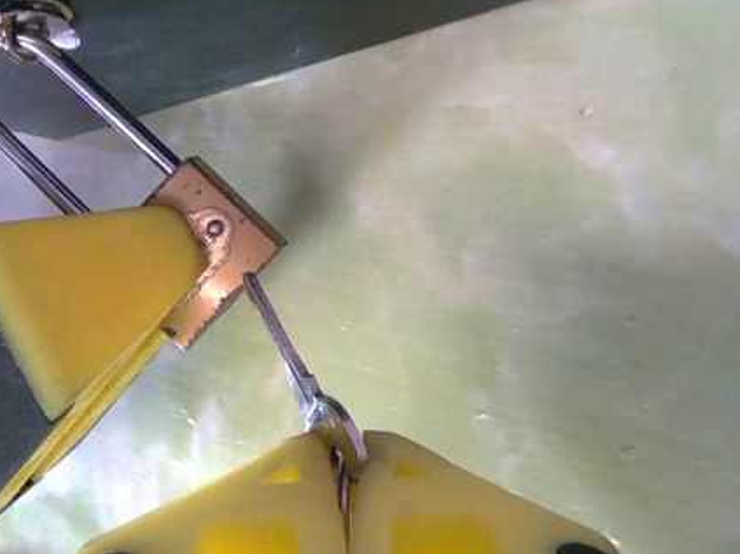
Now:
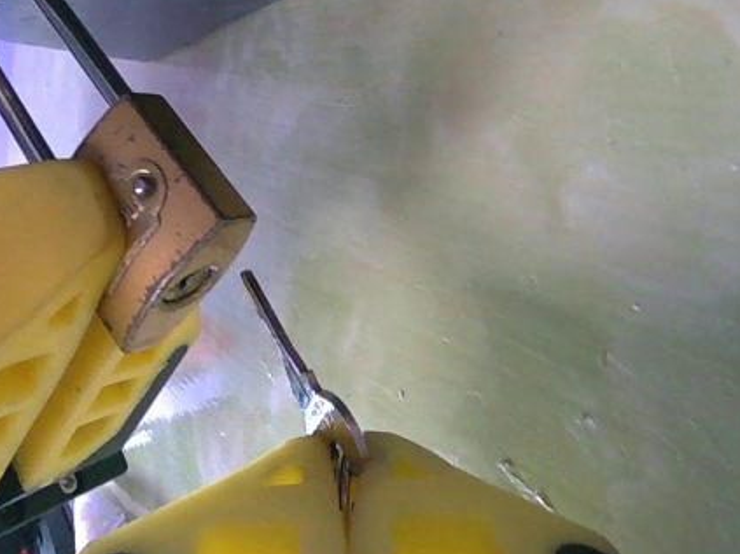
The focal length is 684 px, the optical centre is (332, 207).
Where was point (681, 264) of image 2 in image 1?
[545, 299]
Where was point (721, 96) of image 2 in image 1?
[567, 190]
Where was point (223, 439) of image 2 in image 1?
[132, 488]
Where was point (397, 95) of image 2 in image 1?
[326, 179]
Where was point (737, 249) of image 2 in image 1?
[579, 287]
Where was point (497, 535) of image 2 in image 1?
on the gripper
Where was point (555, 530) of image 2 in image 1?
on the gripper
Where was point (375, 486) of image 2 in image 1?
on the gripper
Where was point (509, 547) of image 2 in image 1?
on the gripper
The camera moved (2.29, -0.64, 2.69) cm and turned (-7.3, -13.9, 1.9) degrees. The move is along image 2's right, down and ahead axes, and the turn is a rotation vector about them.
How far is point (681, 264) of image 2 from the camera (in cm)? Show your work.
In image 1: (545, 299)
Lens distortion: small
With the camera's turn undone = (545, 299) rotated by (7.3, 13.9, -1.9) degrees = (745, 206)
Disparity in x = 745 - 681 = 64 px
Pixels from centre = 745 - 332 = 413 px
Depth = (focal length * move right - pixels from centre * move ahead) / disparity = (684 * 2.29 - 413 * 2.69) / 64 = (1566.36 - 1110.97) / 64 = 455.39 / 64 = 7.1 cm
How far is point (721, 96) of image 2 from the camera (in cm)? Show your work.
In image 1: (567, 190)
Lens distortion: small
With the camera's turn undone = (567, 190) rotated by (7.3, 13.9, -1.9) degrees = (776, 82)
Disparity in x = 776 - 721 = 55 px
Pixels from centre = 776 - 332 = 444 px
Depth = (focal length * move right - pixels from centre * move ahead) / disparity = (684 * 2.29 - 444 * 2.69) / 55 = (1566.36 - 1194.36) / 55 = 372 / 55 = 6.8 cm
